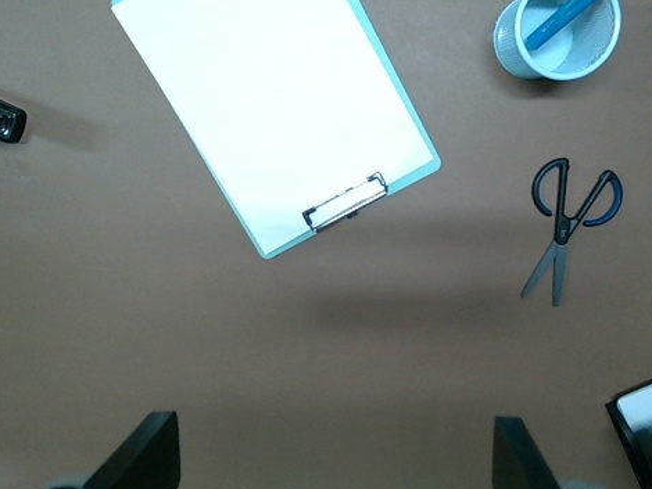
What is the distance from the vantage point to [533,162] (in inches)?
21.71

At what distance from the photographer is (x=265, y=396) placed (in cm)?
64.4

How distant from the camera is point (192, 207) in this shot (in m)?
0.600

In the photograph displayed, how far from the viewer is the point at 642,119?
1.736 feet

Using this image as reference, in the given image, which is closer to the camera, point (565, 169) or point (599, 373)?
point (565, 169)

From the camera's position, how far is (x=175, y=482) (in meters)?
0.153

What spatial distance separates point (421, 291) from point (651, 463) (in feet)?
0.955

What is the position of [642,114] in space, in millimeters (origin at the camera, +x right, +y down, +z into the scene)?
(331, -137, 528)

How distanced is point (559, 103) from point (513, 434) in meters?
0.490

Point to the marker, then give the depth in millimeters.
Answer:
[570, 11], 436 millimeters

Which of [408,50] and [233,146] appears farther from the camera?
[233,146]

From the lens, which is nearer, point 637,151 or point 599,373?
point 637,151

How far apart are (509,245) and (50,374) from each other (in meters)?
0.553

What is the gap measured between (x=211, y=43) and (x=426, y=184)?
0.872 feet

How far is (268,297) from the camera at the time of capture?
0.616 meters

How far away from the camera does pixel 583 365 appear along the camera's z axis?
23.49 inches

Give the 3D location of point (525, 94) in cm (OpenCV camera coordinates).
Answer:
(20.6, -15.6, 53.7)

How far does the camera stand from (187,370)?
2.120ft
